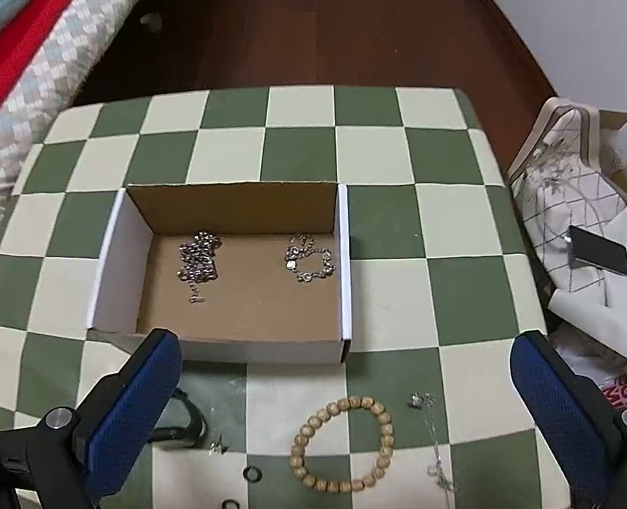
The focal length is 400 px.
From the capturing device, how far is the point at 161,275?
329mm

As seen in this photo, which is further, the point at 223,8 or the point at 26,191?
the point at 223,8

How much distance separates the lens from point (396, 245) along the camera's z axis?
0.341 metres

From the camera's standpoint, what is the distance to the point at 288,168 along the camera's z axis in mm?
381

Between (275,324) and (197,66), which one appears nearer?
(275,324)

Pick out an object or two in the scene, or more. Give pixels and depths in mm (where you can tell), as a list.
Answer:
- green-and-cream checkered table (379, 162): 384 mm
- silver bracelet (308, 261)
- thin silver necklace (435, 445)
- phone (598, 258): 576 mm
- wooden bead bracelet (342, 445)
- open cardboard box (232, 203): 310 mm

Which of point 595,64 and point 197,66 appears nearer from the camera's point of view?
point 595,64

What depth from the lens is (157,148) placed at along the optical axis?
0.399m

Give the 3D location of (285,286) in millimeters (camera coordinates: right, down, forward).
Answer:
(-23, 26, 324)

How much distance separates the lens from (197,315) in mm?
314

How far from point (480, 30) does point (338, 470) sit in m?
1.558

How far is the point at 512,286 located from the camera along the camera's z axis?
320 millimetres

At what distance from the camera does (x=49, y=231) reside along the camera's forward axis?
352 mm

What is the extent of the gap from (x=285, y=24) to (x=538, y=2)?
0.890 metres

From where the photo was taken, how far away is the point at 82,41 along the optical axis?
541 mm

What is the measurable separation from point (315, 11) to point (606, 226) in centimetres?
123.4

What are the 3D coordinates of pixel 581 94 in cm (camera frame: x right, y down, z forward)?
(73.8, -43.2, 84.6)

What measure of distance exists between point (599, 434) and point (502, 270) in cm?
29.2
